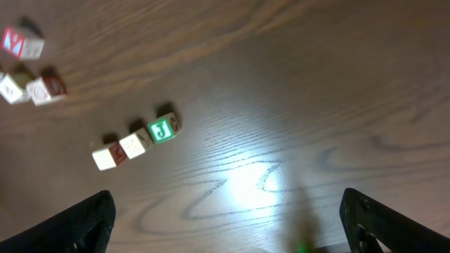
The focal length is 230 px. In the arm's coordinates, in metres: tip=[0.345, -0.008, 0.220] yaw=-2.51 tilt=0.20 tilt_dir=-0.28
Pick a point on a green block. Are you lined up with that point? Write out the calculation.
Green block: pixel (159, 128)
Spot straight below the gripper: (245, 107)
Gap right in the image ≈ -0.113 m
Gap up in the image ≈ -0.028 m
Image right, in the arm's axes = (cos(yaw), sin(yaw)) = (cos(-2.51), sin(-2.51)) = (-0.807, -0.590)
Image up, in the arm's axes = (-sin(yaw), cos(yaw)) = (0.590, -0.807)
Move = gap right * image right + gap up * image up = -0.113 * (-0.807, -0.590) + (-0.028) * (0.590, -0.807) = (0.075, 0.089) m
Target = tip + move = (0.345, -0.008) + (0.075, 0.089) = (0.420, 0.081) m
Length of the move = sqrt(0.075^2 + 0.089^2) = 0.116 m
Lined up (within 0.02 m)? 0.116 >= 0.02, so no
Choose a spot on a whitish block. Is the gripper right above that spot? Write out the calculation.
Whitish block: pixel (46, 90)
Spot straight below the gripper: (245, 107)
Gap right in the image ≈ -0.277 m
Gap up in the image ≈ 0.022 m
Image right, in the arm's axes = (cos(yaw), sin(yaw)) = (cos(-2.51), sin(-2.51)) = (-0.807, -0.590)
Image up, in the arm's axes = (-sin(yaw), cos(yaw)) = (0.590, -0.807)
Move = gap right * image right + gap up * image up = -0.277 * (-0.807, -0.590) + 0.022 * (0.590, -0.807) = (0.237, 0.146) m
Target = tip + move = (0.345, -0.008) + (0.237, 0.146) = (0.582, 0.138) m
Length of the move = sqrt(0.237^2 + 0.146^2) = 0.278 m
Lined up (within 0.02 m)? 0.278 >= 0.02, so no
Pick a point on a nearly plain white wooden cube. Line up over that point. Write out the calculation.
Nearly plain white wooden cube: pixel (136, 143)
Spot straight below the gripper: (245, 107)
Gap right in the image ≈ -0.150 m
Gap up in the image ≈ -0.050 m
Image right, in the arm's axes = (cos(yaw), sin(yaw)) = (cos(-2.51), sin(-2.51)) = (-0.807, -0.590)
Image up, in the arm's axes = (-sin(yaw), cos(yaw)) = (0.590, -0.807)
Move = gap right * image right + gap up * image up = -0.150 * (-0.807, -0.590) + (-0.050) * (0.590, -0.807) = (0.092, 0.129) m
Target = tip + move = (0.345, -0.008) + (0.092, 0.129) = (0.437, 0.121) m
Length of the move = sqrt(0.092^2 + 0.129^2) = 0.158 m
Lined up already (within 0.02 m)? 0.158 >= 0.02, so no
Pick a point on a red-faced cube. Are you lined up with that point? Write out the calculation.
Red-faced cube: pixel (22, 44)
Spot straight below the gripper: (245, 107)
Gap right in the image ≈ -0.296 m
Gap up in the image ≈ 0.083 m
Image right, in the arm's axes = (cos(yaw), sin(yaw)) = (cos(-2.51), sin(-2.51)) = (-0.807, -0.590)
Image up, in the arm's axes = (-sin(yaw), cos(yaw)) = (0.590, -0.807)
Move = gap right * image right + gap up * image up = -0.296 * (-0.807, -0.590) + 0.083 * (0.590, -0.807) = (0.288, 0.108) m
Target = tip + move = (0.345, -0.008) + (0.288, 0.108) = (0.633, 0.100) m
Length of the move = sqrt(0.288^2 + 0.108^2) = 0.308 m
Lined up (within 0.02 m)? 0.308 >= 0.02, so no
